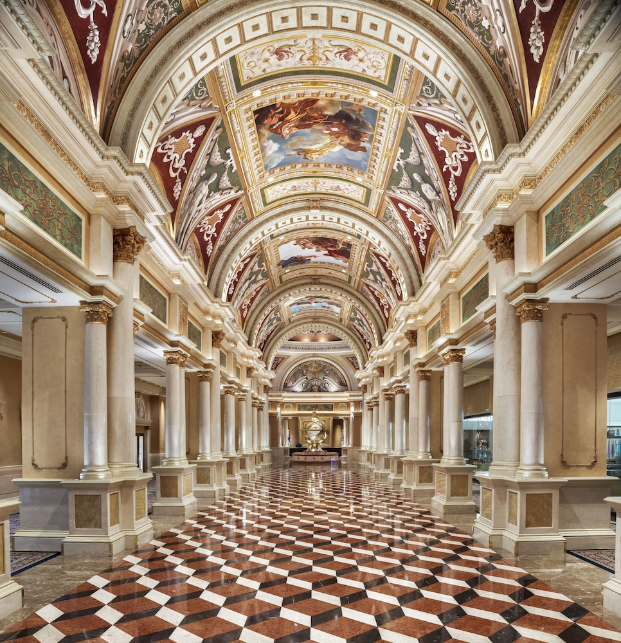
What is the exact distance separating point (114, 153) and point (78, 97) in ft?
3.01

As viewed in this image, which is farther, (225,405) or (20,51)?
(225,405)

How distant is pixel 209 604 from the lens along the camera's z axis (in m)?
5.97

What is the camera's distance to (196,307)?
16141 millimetres

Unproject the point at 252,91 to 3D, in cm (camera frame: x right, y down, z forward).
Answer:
(-130, -513, 1224)

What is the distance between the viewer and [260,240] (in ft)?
68.3

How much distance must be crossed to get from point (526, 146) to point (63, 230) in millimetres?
6854

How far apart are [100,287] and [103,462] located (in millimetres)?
2674

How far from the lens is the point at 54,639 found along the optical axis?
4938 millimetres

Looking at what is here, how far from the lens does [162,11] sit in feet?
28.9

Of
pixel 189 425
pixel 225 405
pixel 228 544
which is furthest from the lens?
pixel 225 405

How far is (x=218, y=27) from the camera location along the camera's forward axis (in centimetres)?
949

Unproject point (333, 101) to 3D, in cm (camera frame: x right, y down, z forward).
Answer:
(56, -530, 1319)

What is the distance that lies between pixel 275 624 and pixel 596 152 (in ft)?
21.5

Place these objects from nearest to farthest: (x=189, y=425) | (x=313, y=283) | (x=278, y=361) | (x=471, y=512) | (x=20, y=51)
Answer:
(x=20, y=51) → (x=471, y=512) → (x=189, y=425) → (x=313, y=283) → (x=278, y=361)

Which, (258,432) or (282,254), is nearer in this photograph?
(282,254)

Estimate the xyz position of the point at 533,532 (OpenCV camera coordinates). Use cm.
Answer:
(324, 307, 797)

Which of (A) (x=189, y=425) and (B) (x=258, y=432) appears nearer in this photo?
(A) (x=189, y=425)

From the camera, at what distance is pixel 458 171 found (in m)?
12.2

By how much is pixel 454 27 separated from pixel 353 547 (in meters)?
8.79

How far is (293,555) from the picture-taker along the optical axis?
27.5 feet

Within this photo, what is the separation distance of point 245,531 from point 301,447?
38708 millimetres

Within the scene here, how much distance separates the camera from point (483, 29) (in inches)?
346
